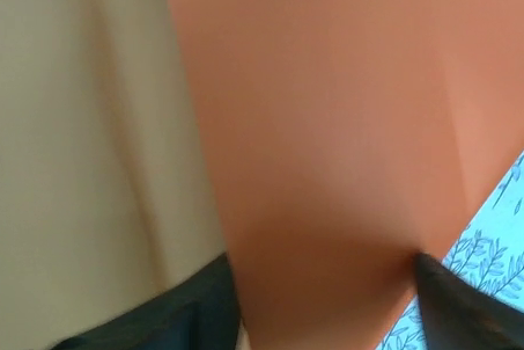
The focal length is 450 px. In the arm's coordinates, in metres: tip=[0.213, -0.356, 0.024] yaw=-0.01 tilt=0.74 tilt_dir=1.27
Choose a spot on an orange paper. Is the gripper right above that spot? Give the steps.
Orange paper: at (377, 67)
Where the gripper would land: (328, 258)
Offset right in the image ≈ 0.016 m
Offset up in the image ≈ 0.061 m
Image right, in the arm's axes = (cos(yaw), sin(yaw)) = (cos(-0.01), sin(-0.01)) = (1.000, -0.010)
Image up, in the arm's axes = (-sin(yaw), cos(yaw)) = (0.010, 1.000)
Move = offset right × image right + offset up × image up = 0.016 × (1.000, -0.010) + 0.061 × (0.010, 1.000) = (0.017, 0.061) m
Goal = tip + move = (0.213, -0.356) + (0.017, 0.061) = (0.230, -0.295) m
Length of the move = √(0.017² + 0.061²) = 0.063 m
Lined up (within 0.02 m)? 0.063 ≥ 0.02, so no
